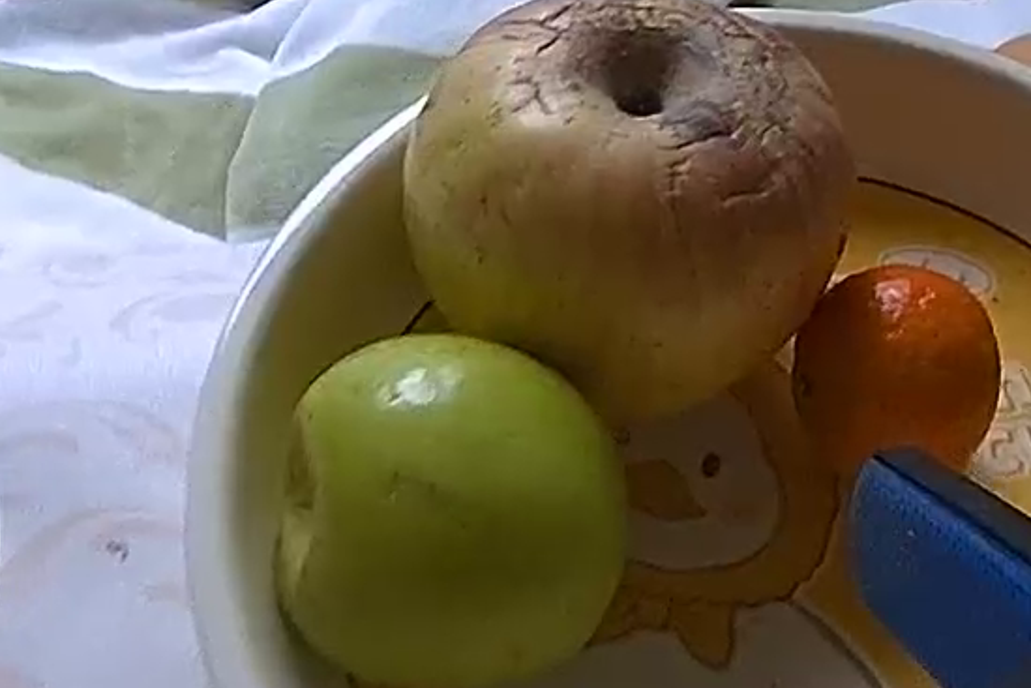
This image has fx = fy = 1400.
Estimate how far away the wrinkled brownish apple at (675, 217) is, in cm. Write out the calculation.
Actual size ≈ 6.7 cm
Endpoints: (440, 79), (816, 300)
Apparent size = √((816 − 440)² + (300 − 79)²) = 436 px
Depth = focal length × actual size ÷ apparent size = 1400 × 6.7 ÷ 436 = 21.5 cm
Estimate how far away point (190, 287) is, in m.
0.279
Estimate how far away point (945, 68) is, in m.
0.258
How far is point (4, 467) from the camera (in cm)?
23.9
